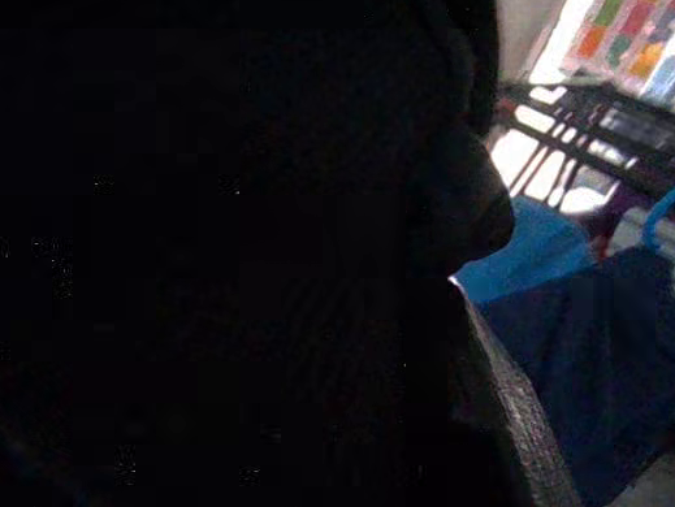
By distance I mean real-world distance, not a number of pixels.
the spot at pixel 559,243 ↔ the spot at pixel 455,239 distance: 599 mm.
the spot at pixel 559,243 camera distance: 622 mm.
estimated depth of the spot at pixel 501,190: 79 mm.
the spot at pixel 455,239 depth estimate: 73 mm.
